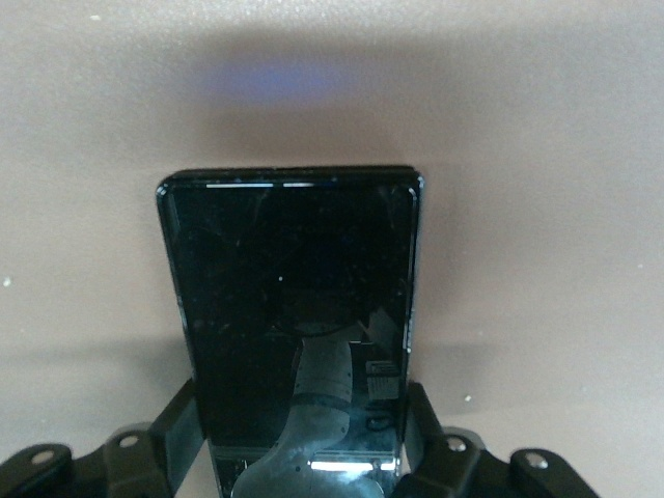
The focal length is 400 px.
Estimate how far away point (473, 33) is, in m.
0.100
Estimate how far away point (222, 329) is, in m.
0.126
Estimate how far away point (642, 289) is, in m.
0.134
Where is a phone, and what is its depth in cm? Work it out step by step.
Pixel: (292, 258)
Edge pixels: (185, 332), (410, 332)
Apparent size = 410 - 185 = 225 px
Physical size ≈ 7.1 cm
Distance = focal length · physical size / apparent size = 400 · 7.1 / 225 = 12.6 cm
